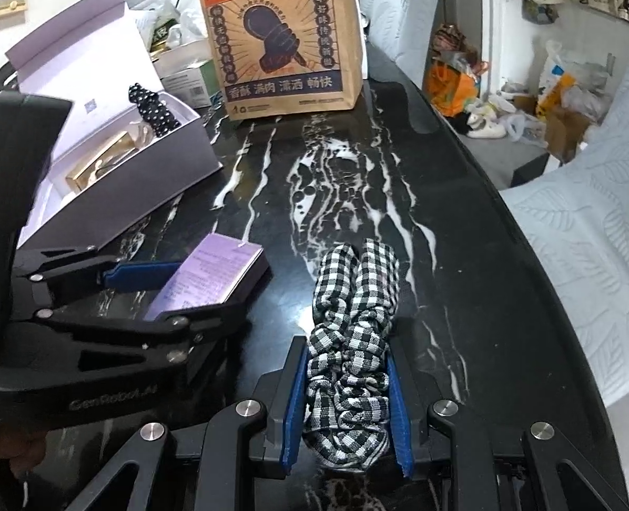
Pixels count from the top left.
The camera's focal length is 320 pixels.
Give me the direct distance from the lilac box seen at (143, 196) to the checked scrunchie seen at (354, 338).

Best guess: 25.2 centimetres.

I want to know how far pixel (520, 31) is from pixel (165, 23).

About 188.7 centimetres.

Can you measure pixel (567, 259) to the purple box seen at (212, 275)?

About 56.9 centimetres, straight-line.

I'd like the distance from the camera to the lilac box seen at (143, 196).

It's 26.8 centimetres away.

